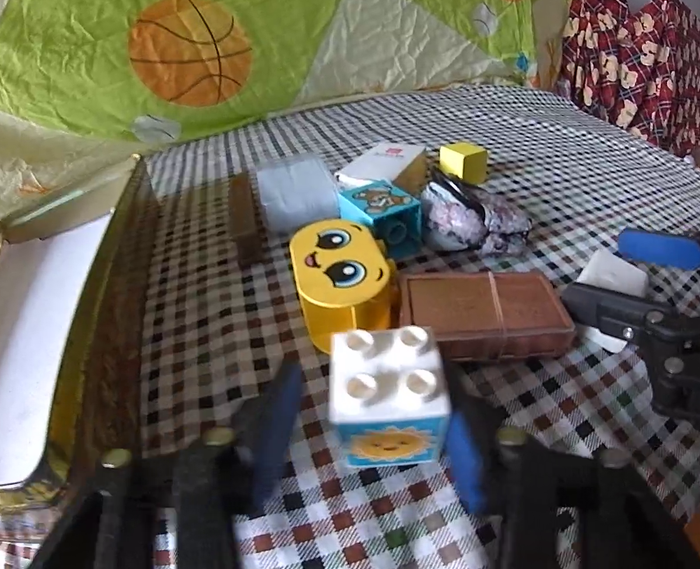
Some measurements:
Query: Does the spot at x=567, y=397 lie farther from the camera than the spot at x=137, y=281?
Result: No
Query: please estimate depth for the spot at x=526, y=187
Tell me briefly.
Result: The spot at x=526, y=187 appears at a camera distance of 253mm.
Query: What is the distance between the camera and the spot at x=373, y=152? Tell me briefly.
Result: In this image, the depth of the spot at x=373, y=152 is roughly 255mm.
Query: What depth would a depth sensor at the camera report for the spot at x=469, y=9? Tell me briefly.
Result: Looking through the camera, the spot at x=469, y=9 is about 439mm away.
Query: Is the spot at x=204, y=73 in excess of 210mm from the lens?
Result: Yes
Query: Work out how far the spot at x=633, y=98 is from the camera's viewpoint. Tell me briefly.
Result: The distance between the lens and the spot at x=633, y=98 is 547mm.
